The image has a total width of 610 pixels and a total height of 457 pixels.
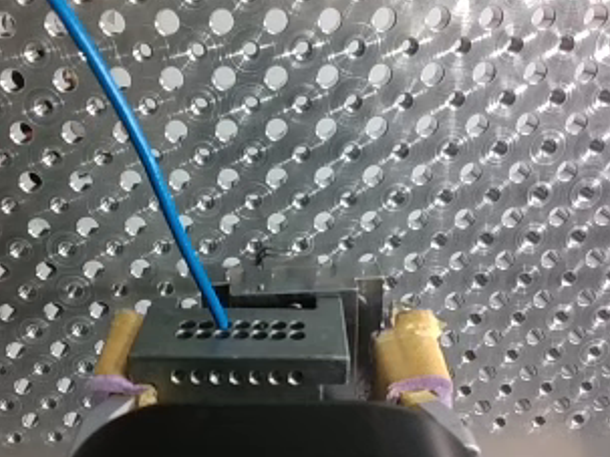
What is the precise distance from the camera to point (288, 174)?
24.9 centimetres

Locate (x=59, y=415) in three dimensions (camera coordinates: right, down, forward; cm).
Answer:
(-11.9, 9.0, 28.5)

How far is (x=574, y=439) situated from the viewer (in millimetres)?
316

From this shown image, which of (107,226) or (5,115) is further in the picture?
(107,226)

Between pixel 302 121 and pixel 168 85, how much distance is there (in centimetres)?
5.4

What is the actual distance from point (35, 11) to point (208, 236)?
10.7cm

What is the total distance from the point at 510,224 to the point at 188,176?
13.8 cm

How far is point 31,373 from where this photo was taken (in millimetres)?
274

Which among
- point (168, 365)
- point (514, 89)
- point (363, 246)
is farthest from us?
point (363, 246)

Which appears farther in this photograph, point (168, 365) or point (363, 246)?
point (363, 246)

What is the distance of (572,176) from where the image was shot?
0.26 meters

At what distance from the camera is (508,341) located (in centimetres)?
29.0

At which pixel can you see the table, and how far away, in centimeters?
[490,139], 25.1 centimeters

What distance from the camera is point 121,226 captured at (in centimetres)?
25.0

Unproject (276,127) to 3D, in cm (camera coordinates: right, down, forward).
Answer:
(-1.1, -4.0, 24.1)

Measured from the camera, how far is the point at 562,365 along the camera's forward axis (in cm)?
29.8

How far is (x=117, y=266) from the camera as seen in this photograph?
0.26 m

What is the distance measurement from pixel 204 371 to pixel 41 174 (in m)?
0.15
